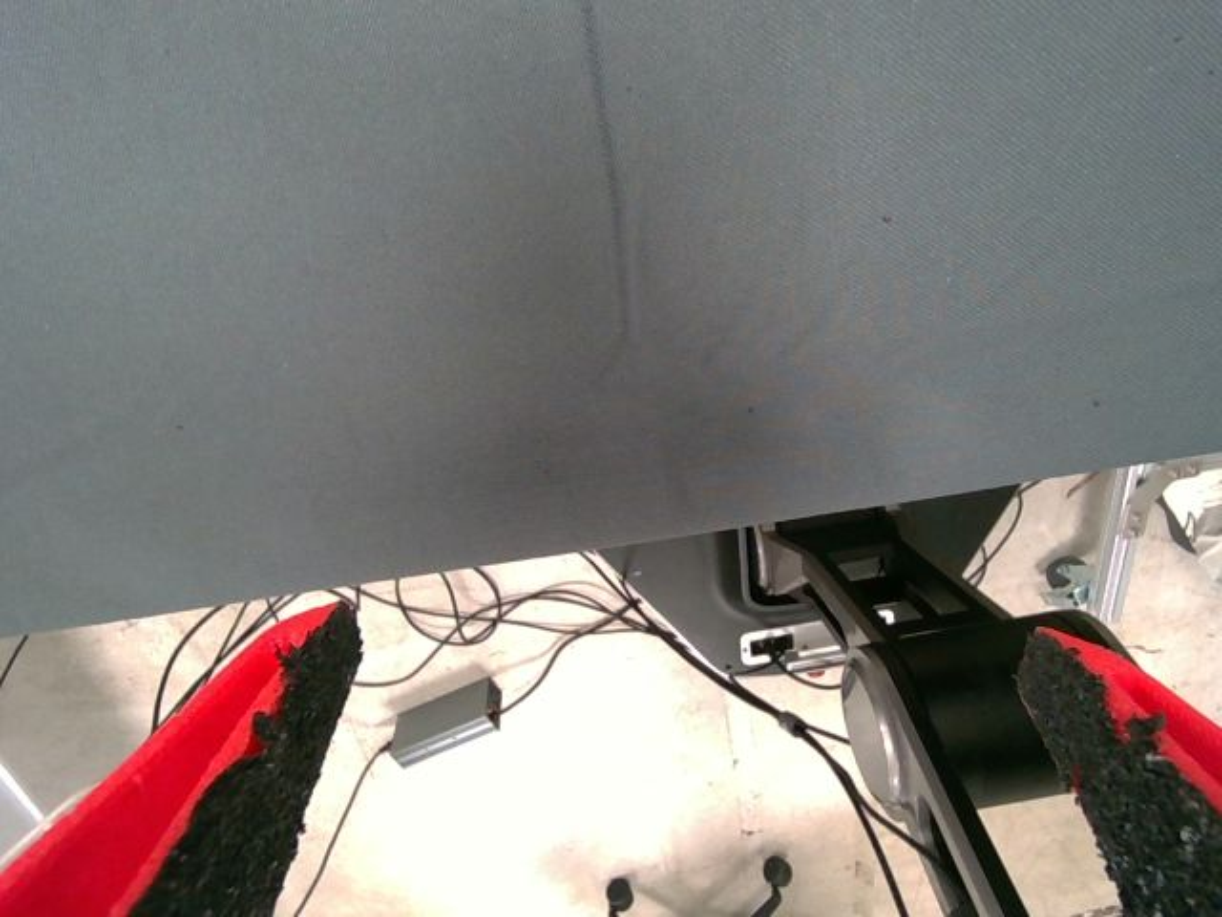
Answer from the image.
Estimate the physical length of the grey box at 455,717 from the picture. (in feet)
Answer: 0.7 ft
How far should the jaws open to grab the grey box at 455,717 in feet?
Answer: 0.3 ft
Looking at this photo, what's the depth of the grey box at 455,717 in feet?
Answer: 4.6 ft
